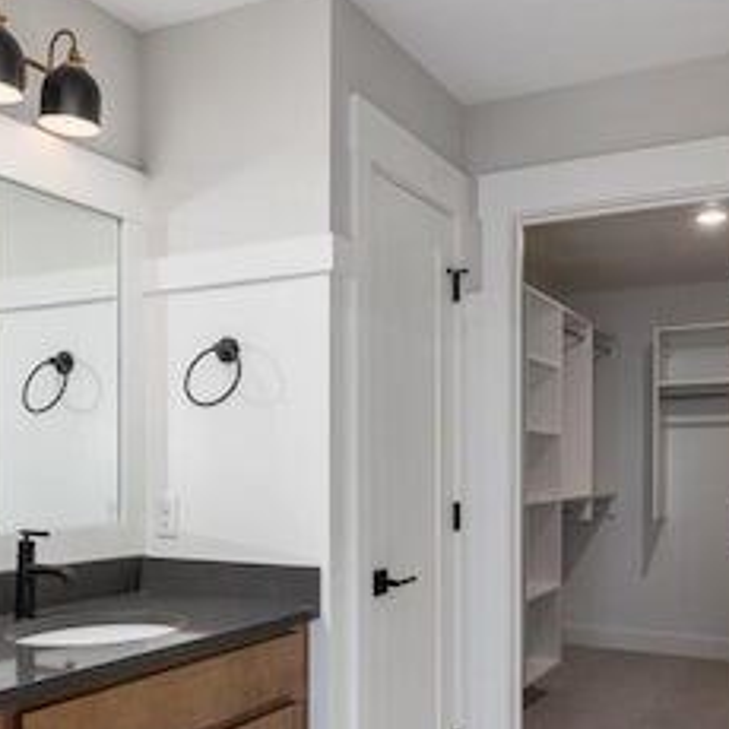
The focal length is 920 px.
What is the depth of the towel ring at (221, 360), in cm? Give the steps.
Opposite edges: (214, 340), (214, 408)
True size ≈ 17.9 cm
Size in the image = 408 - 340 = 68 px
Depth = focal length × true size / size in the image = 920 × 17.9 / 68 = 242.2 cm
